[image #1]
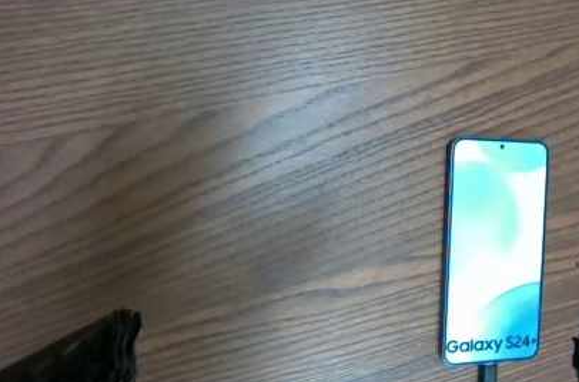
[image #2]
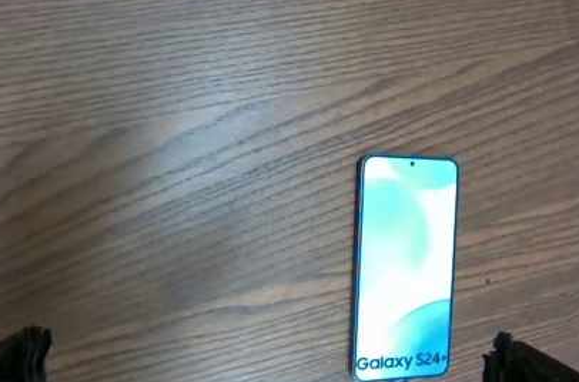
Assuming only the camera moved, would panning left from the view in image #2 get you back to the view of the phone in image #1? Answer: yes
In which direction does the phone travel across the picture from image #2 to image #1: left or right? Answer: right
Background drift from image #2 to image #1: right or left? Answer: right
